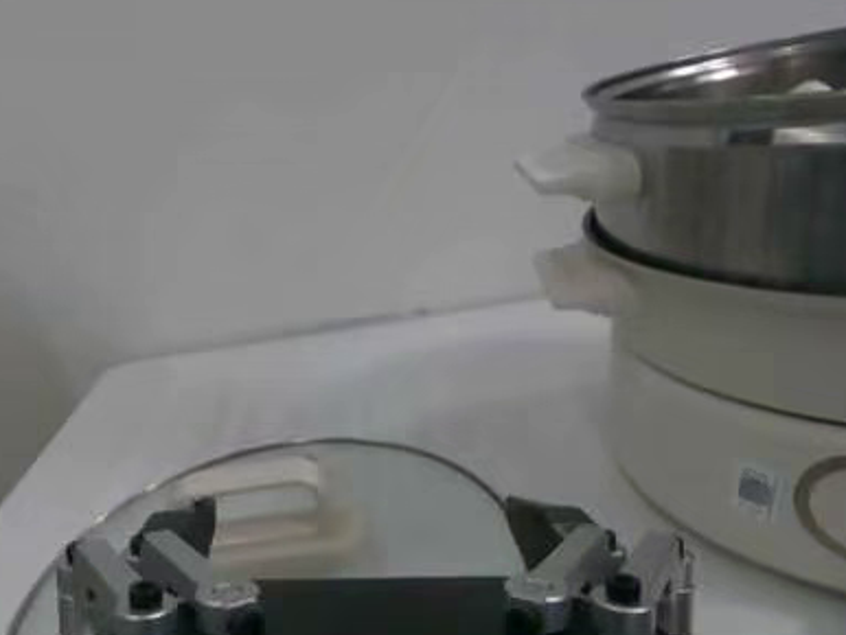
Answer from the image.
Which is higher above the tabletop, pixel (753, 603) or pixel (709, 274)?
It's pixel (709, 274).

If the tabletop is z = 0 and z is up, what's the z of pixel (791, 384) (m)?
Its height is 0.105 m.

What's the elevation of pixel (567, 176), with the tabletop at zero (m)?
It's 0.189 m up.

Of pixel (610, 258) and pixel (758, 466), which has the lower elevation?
Pixel (758, 466) is lower.

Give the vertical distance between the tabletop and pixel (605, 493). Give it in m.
Its height is 0.000 m.

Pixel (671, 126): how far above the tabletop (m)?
It's 0.208 m up.

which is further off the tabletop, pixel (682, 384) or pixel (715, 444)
Pixel (682, 384) is higher.

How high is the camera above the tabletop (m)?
It's 0.261 m up.

